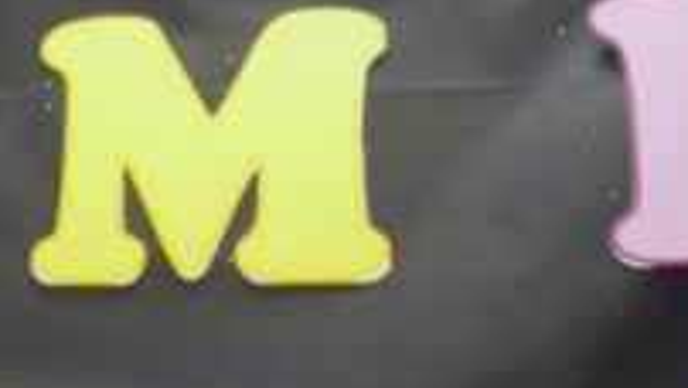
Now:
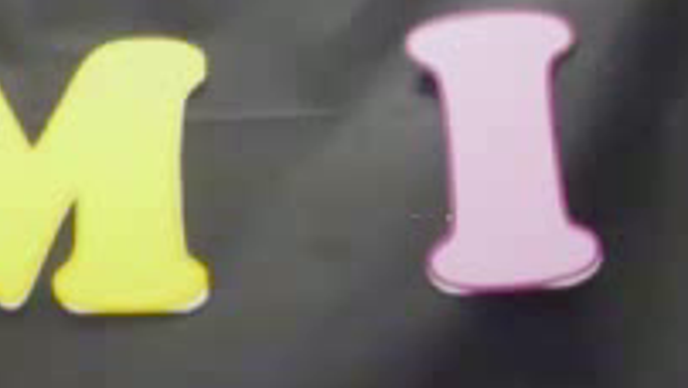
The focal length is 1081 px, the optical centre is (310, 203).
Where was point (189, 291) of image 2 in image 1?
[372, 262]
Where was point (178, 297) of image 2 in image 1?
[362, 269]
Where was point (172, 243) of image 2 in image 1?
[354, 214]
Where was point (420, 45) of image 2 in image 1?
[601, 19]
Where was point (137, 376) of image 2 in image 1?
[320, 347]
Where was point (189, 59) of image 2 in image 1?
[369, 30]
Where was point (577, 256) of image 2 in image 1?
out of view
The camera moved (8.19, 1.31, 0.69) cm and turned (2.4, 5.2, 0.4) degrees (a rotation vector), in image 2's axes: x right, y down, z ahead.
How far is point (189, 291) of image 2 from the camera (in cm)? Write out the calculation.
In image 1: (372, 262)
Lens distortion: too large to triangulate
Depth by eye ≈ 100.0 cm
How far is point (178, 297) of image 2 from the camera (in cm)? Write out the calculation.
In image 1: (362, 269)
Lens distortion: too large to triangulate
Depth by eye ≈ 99.8 cm
